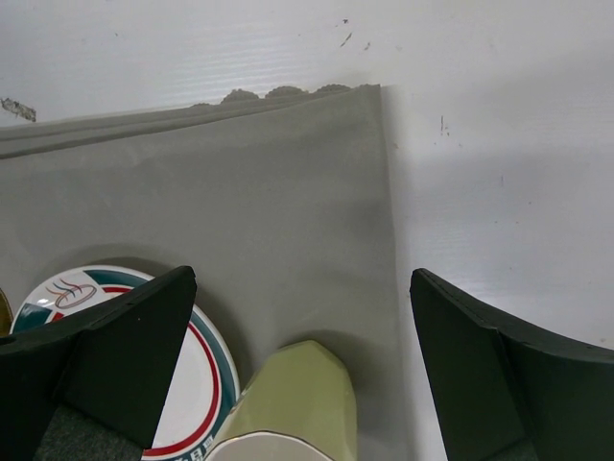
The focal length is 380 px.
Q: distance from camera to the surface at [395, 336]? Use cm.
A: ~27.5 centimeters.
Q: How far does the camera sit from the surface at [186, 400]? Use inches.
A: ~12.4 inches.
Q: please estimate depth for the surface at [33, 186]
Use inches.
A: ~11.5 inches.
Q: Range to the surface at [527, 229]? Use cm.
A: ~25.8 centimeters.
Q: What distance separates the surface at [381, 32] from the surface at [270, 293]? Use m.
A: ~0.198 meters.
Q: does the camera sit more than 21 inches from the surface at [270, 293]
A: No.
